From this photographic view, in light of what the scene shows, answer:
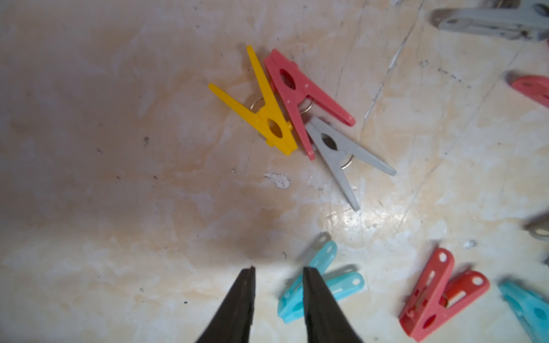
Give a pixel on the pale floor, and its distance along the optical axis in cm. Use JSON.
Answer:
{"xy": [119, 149], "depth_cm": 11.9}

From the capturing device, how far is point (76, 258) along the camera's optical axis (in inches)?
5.18

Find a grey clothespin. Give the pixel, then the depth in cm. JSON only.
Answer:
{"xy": [342, 154], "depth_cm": 10.3}

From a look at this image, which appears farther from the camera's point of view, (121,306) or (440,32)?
(121,306)

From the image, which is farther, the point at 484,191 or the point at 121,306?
the point at 121,306

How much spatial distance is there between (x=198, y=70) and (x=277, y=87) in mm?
49

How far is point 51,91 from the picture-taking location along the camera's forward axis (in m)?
0.115

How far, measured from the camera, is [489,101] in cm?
10.7

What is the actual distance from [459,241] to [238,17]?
18.1 cm

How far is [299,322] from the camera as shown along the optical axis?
0.434 feet

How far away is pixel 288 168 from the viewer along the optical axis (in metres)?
0.117

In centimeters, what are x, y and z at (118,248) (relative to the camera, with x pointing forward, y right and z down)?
(12.9, -10.7, 5.0)

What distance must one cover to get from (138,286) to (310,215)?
127 millimetres

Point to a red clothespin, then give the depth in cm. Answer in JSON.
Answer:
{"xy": [299, 98], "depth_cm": 9.9}

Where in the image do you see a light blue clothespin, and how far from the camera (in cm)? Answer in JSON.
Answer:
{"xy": [344, 283], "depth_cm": 12.4}

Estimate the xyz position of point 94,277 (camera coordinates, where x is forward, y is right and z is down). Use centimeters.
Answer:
(13.3, -12.7, 7.0)

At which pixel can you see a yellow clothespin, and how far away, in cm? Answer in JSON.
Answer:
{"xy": [264, 113], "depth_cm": 10.1}

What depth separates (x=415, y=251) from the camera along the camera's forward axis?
0.122m

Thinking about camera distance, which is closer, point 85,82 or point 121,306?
point 85,82

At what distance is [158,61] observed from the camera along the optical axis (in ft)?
0.360

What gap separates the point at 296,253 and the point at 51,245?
0.547ft

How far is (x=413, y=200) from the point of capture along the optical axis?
11.7 centimetres
